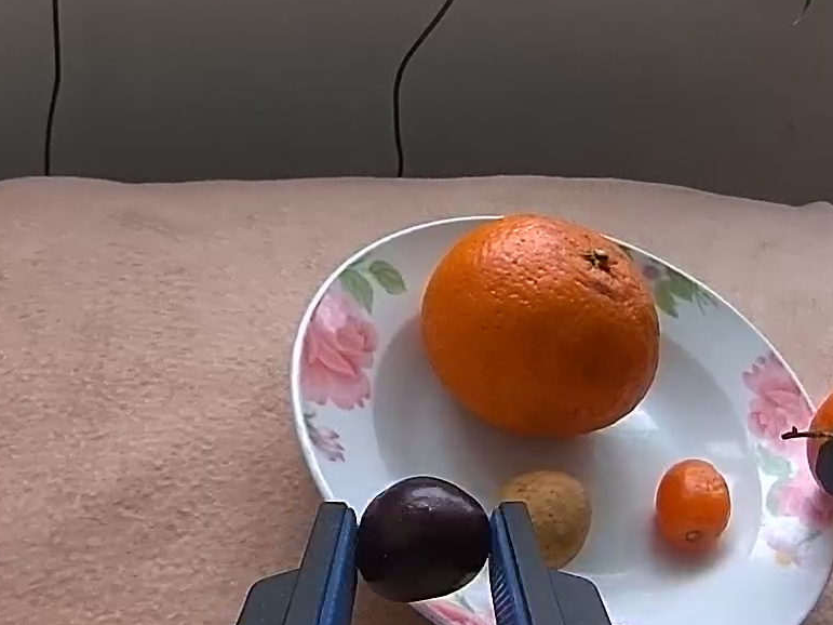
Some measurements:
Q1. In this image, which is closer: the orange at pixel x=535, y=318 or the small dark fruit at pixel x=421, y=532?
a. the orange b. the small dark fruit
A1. b.

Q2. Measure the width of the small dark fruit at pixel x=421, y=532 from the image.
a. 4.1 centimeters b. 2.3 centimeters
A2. b.

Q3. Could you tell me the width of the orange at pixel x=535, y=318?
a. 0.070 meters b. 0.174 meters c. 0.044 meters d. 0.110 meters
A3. a.

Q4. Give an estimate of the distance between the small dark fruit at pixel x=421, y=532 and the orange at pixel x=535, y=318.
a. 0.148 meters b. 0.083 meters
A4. b.

